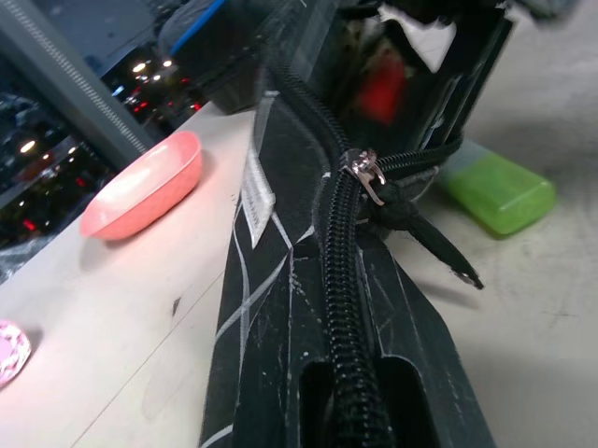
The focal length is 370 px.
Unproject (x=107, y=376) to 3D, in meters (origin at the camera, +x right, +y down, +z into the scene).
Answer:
(-0.113, 0.091, 0.221)

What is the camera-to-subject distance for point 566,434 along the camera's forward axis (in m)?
0.092

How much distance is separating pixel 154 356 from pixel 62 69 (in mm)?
633

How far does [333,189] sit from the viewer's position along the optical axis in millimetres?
85

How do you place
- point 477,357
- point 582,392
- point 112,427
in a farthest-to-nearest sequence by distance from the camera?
1. point 112,427
2. point 477,357
3. point 582,392

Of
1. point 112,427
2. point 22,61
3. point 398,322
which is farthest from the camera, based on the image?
point 22,61

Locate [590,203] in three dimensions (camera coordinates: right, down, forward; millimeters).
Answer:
(109, -8, 135)

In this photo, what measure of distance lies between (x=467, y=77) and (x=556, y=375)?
91mm

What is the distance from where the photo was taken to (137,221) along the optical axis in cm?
35.2

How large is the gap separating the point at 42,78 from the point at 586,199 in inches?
30.71

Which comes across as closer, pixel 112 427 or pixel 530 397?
pixel 530 397

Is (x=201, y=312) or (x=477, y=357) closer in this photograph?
(x=477, y=357)

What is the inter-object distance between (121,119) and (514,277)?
0.750 metres

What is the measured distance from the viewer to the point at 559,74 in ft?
0.647

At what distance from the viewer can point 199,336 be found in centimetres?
20.3

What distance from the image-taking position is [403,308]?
0.213 feet

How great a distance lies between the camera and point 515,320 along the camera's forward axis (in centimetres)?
11.9

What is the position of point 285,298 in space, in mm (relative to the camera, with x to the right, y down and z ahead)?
(-2, 13, 68)

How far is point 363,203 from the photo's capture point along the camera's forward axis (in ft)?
0.293

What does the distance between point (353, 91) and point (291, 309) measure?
0.091m

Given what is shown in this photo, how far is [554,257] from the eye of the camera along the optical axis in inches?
5.02

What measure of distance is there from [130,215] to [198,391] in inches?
8.60
